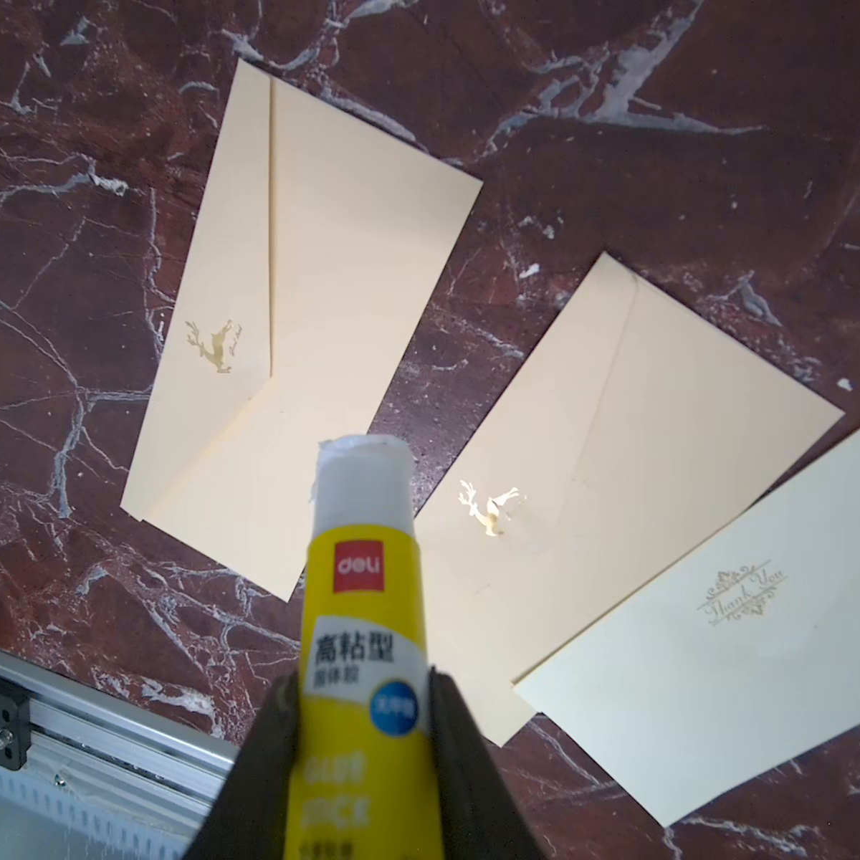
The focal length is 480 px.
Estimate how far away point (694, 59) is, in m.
0.167
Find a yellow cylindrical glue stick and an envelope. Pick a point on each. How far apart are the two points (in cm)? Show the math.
Yellow cylindrical glue stick: at (364, 777), depth ~ 7.0 cm
Envelope: at (330, 210), depth ~ 20.8 cm
Difference in the image plane ~ 13.4 cm
Depth difference = 20.8 - 7.0 = 13.8 cm
Total distance = sqrt(difference in the image plane**2 + depth difference**2) = sqrt(13.4**2 + 13.8**2) = 19.2 cm
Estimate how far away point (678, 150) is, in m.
0.176
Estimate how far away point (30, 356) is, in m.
0.266
